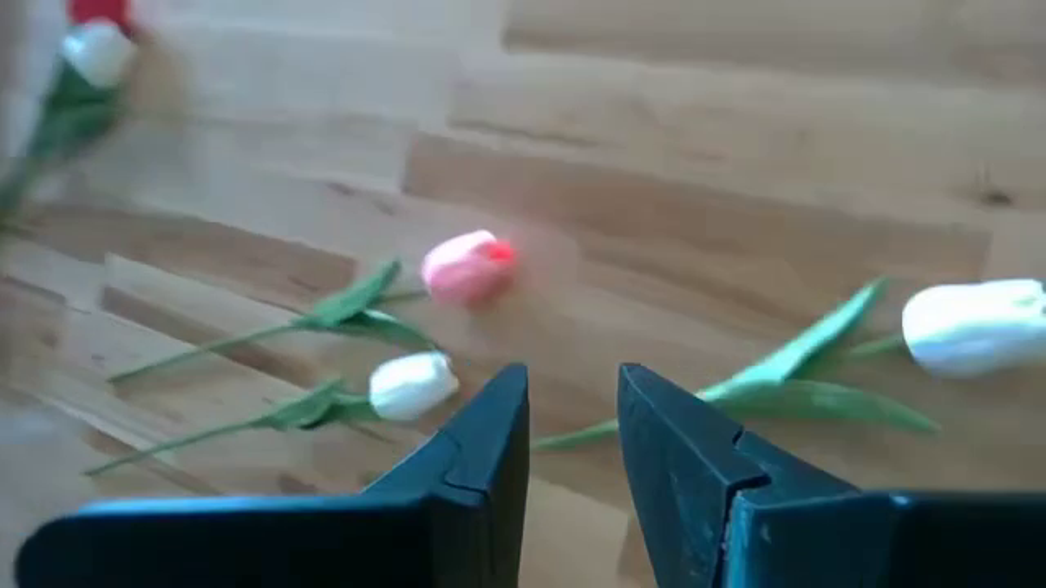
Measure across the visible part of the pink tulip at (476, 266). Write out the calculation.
True size ≈ 4.9 cm
Edge pixels: (428, 290), (513, 248)
Apparent size = √((513 − 428)² + (290 − 248)²) = 95 px
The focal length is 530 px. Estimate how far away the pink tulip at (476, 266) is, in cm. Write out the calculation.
Distance = focal length × true size ÷ apparent size = 530 × 4.9 ÷ 95 = 27.3 cm
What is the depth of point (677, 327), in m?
0.260
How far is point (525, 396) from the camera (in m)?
0.091
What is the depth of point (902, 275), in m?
0.228
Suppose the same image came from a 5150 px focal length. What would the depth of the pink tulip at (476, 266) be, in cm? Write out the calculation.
Distance = focal length × true size ÷ apparent size = 5150 × 4.9 ÷ 95 = 265.6 cm
